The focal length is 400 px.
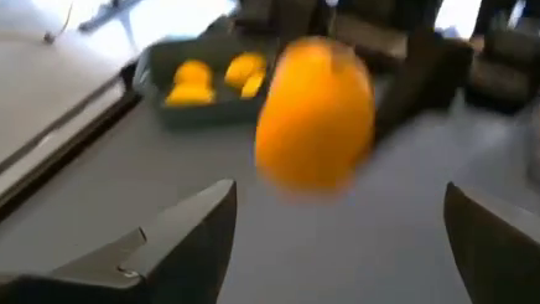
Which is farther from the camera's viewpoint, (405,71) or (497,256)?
(405,71)

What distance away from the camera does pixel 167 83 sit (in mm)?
667

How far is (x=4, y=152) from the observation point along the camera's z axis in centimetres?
211.5

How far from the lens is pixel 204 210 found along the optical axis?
0.089 metres

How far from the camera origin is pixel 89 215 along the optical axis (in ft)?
1.662

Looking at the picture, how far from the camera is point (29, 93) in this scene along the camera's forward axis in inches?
98.63

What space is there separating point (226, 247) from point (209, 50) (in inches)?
23.50

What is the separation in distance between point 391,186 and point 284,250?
16.0 centimetres

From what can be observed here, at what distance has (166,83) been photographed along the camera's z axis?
0.666 meters

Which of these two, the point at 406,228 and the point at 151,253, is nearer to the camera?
the point at 151,253

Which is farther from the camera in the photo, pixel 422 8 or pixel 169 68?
pixel 169 68

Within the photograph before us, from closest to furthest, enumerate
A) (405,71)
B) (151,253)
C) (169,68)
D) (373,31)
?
1. (151,253)
2. (405,71)
3. (373,31)
4. (169,68)

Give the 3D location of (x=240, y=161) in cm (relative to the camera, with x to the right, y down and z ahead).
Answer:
(-3.9, 1.3, 55.2)

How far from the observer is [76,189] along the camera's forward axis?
541 mm

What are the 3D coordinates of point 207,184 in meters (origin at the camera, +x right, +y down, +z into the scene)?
(-0.080, 0.041, 0.528)

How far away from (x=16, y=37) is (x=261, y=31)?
346.5cm

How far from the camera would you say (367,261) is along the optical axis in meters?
0.426

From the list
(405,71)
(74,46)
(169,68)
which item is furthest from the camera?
(74,46)

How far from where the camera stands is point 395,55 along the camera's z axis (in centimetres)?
21.1

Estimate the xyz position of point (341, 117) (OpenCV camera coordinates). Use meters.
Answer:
(0.027, -0.013, 0.150)

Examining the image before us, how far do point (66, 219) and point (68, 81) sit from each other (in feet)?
7.728

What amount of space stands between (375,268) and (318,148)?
12.10 inches

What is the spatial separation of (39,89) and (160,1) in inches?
52.42
